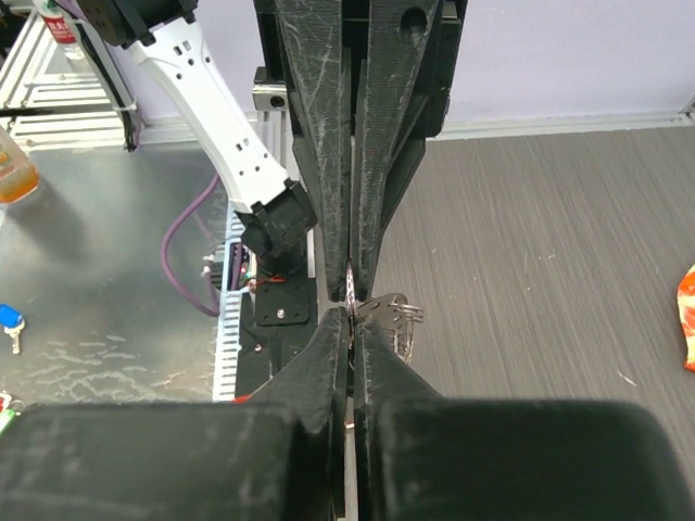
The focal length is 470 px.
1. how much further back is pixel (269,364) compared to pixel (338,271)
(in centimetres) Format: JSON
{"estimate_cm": 43.5}
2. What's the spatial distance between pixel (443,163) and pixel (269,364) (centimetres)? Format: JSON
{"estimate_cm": 41.7}
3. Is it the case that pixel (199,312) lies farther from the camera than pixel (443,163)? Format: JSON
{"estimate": false}
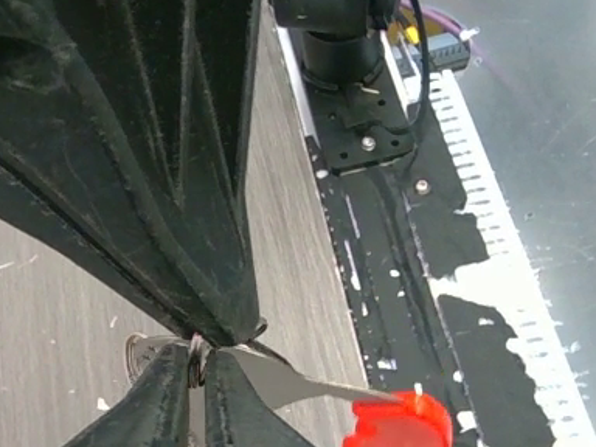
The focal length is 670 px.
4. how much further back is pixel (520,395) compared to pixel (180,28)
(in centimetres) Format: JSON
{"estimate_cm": 35.3}
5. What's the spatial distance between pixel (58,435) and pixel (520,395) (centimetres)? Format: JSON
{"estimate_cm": 32.2}
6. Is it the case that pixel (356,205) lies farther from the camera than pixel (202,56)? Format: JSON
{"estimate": true}
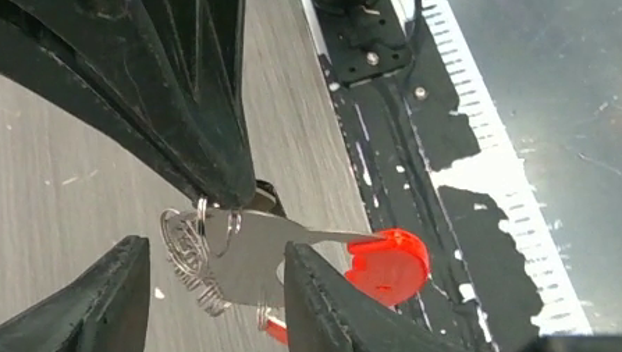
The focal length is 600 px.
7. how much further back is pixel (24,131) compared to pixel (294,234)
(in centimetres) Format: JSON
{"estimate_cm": 41.0}
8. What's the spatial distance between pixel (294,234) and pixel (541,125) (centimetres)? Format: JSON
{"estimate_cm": 39.4}
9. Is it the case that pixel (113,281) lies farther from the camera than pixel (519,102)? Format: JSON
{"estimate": false}
